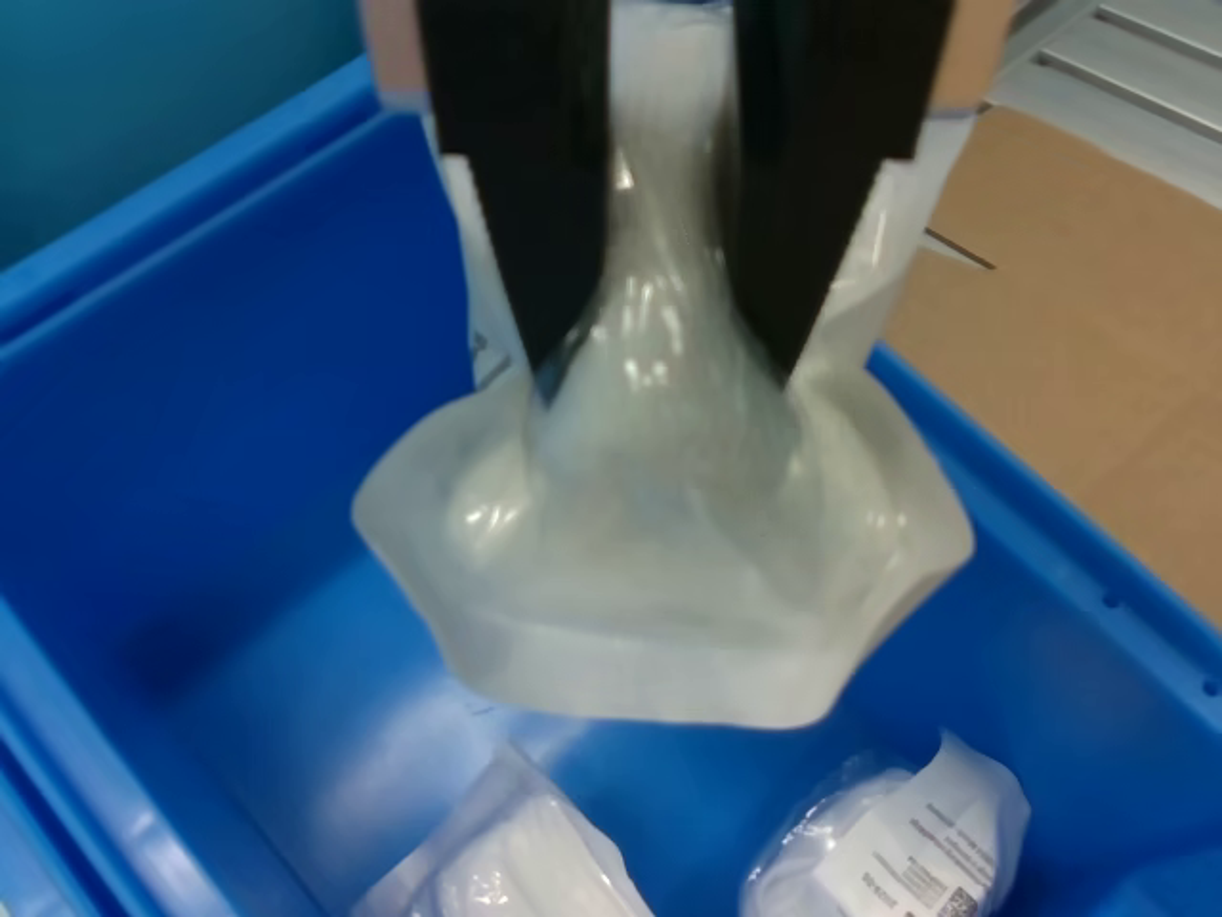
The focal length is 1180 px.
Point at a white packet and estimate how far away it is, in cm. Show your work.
Position in the image: (892, 841)
Edge pixels: (795, 825), (1026, 825)
Size in pixels = 1026 - 795 = 231 px
Real size ~ 5.0 cm
Distance = focal length * real size / size in pixels = 1180 * 5.0 / 231 = 25.5 cm
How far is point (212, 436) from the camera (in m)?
0.27
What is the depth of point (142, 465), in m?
0.26
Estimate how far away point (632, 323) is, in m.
0.11
